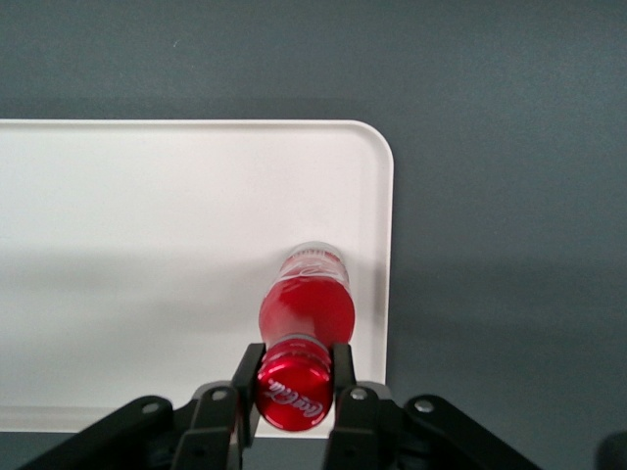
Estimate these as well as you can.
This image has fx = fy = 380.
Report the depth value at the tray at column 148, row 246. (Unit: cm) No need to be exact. roughly 32 centimeters
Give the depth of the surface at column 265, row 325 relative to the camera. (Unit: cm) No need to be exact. roughly 18 centimeters
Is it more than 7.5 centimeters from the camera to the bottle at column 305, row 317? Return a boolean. true
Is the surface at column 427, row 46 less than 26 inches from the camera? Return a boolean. true
